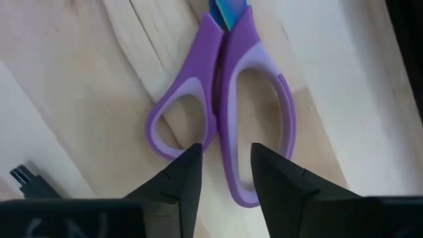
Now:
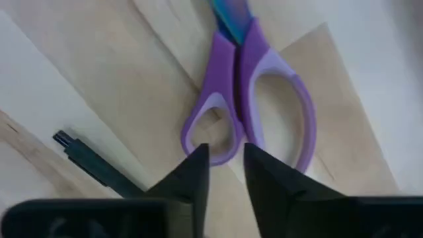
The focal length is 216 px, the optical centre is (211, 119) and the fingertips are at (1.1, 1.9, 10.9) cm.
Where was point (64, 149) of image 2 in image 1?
[20, 187]
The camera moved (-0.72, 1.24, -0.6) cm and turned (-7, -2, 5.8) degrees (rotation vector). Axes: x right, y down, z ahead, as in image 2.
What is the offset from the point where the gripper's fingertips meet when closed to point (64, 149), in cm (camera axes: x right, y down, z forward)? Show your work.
In image 1: (20, 187)
Lens distortion: small
Corrected for the turn = (20, 187) rotated by (7, 2, -5.8) degrees = (45, 175)
Shift in y = 175 - 149 = 26 px
Pixels from centre = 175 - 119 = 56 px
Depth = (focal length * move down - pixels from centre * move ahead) / shift = (216 * 1.24 - 56 * (-0.6)) / 26 = (267.84 - (-33.6)) / 26 = 301.44 / 26 = 11.6 cm
Right of the camera = (x - centre x) * depth / focal length = (64 - 211) * 11.6 / 216 = -7.9 cm
Down from the camera = (y - centre y) * depth / focal length = (149 - 119) * 11.6 / 216 = 1.6 cm
From the fingertips = (right, down, depth) - fingertips = (-7.9, 1.6, 11.6) - (1.1, 1.9, 10.9) = (-9.0, -0.3, 0.7) cm
Between the fingers? no
